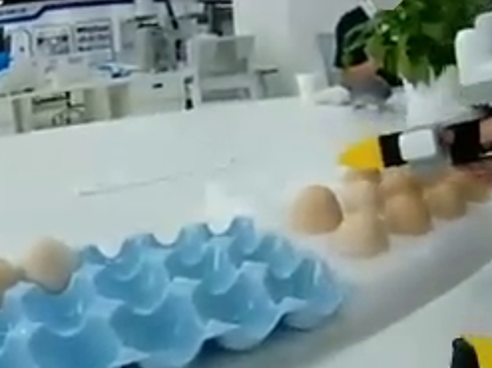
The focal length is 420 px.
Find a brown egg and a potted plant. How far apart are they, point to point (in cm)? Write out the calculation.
Brown egg: pixel (315, 211), depth ≈ 32.6 cm
Potted plant: pixel (409, 38), depth ≈ 77.7 cm
Offset in the image plane ≈ 43.0 cm
Depth offset = 77.7 − 32.6 = 45.1 cm
Straight-line distance = √(offset in the image plane² + depth offset²) = √(43.0² + 45.1²) = 62.3 cm
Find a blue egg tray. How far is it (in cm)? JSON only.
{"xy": [146, 305], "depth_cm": 24.1}
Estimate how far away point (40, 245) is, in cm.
27.0
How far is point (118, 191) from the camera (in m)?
0.56
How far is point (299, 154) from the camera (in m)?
0.69
